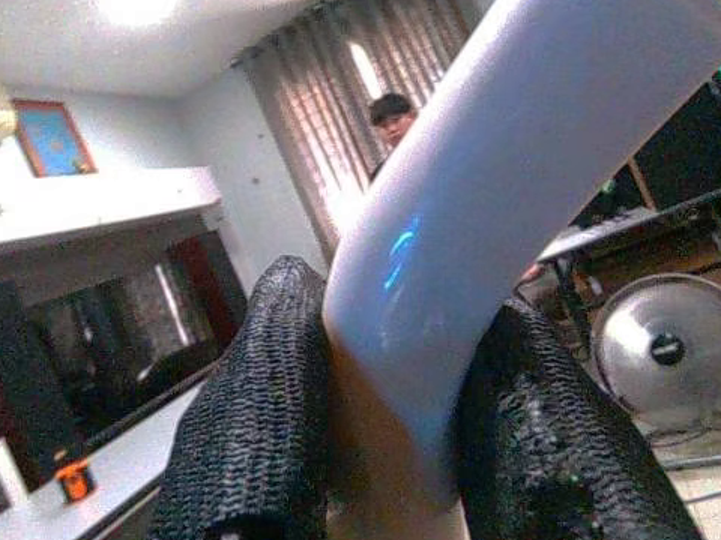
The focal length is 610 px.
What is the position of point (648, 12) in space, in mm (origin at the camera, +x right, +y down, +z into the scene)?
(31, -27, 65)

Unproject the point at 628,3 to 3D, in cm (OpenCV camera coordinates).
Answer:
(2.9, -2.8, 6.5)

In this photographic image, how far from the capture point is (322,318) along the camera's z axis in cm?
8.3

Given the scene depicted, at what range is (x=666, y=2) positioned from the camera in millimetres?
65

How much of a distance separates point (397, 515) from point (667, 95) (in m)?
0.062

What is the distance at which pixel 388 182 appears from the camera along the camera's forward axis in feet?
0.243

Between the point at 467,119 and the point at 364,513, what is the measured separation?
0.052 metres

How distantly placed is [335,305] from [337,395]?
12 mm

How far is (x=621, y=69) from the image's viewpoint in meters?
0.067

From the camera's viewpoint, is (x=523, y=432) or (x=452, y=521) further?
(x=452, y=521)

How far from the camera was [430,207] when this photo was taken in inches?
2.75

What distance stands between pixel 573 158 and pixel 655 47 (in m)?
0.015

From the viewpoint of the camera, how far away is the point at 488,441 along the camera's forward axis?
66 millimetres

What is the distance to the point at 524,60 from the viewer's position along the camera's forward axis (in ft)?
0.219

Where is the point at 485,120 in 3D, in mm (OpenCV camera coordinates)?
(14, -17, 69)

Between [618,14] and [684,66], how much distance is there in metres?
0.012

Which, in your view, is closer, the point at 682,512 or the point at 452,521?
the point at 682,512

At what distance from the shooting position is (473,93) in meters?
0.070

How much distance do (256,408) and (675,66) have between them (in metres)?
0.060

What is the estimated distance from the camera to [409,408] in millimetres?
74
